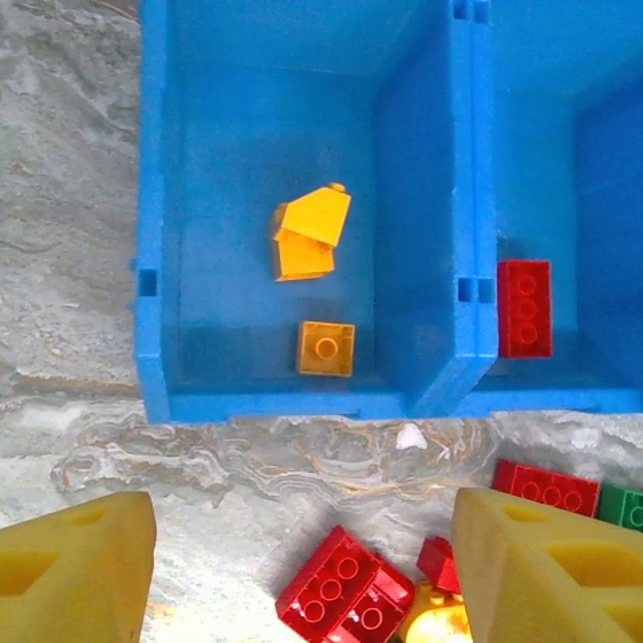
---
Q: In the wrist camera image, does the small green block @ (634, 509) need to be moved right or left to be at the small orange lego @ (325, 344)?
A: left
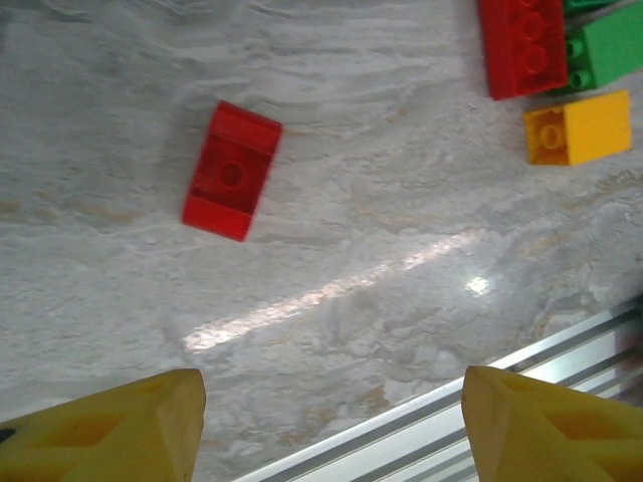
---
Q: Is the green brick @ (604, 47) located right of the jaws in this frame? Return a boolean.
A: true
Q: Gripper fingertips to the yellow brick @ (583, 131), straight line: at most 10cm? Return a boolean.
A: false
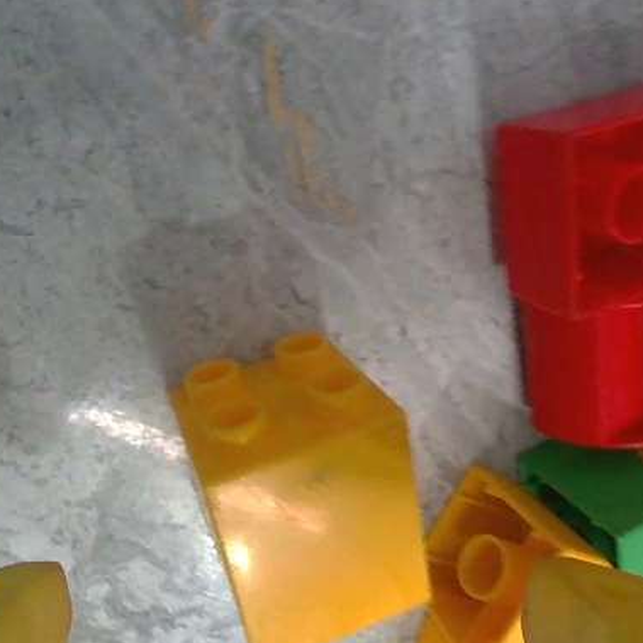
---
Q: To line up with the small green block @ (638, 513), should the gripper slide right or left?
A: right
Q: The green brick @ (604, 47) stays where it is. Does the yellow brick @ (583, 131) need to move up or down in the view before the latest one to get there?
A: up
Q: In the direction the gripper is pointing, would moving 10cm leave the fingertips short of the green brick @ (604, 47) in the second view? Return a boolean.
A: true
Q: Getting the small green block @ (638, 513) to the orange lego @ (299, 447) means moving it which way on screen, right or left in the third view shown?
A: left
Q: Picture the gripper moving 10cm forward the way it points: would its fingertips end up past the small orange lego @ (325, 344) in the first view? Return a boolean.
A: false
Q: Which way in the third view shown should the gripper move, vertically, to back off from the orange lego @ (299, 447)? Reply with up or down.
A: down
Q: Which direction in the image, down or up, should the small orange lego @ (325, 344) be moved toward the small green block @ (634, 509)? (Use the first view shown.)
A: down
